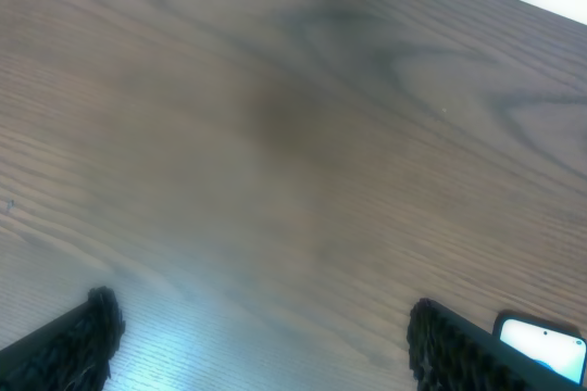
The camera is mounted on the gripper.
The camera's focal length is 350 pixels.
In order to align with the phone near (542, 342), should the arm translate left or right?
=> Relative to the end effector, the phone near (542, 342) falls on the right.
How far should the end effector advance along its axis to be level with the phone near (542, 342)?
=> The forward offset of the phone near (542, 342) from the gripper's fingertips along the approach axis is 0.134 meters.
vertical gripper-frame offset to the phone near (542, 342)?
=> From the hand camera's perspective, the phone near (542, 342) is offset from the gripper centerline by 0.162 meters down.
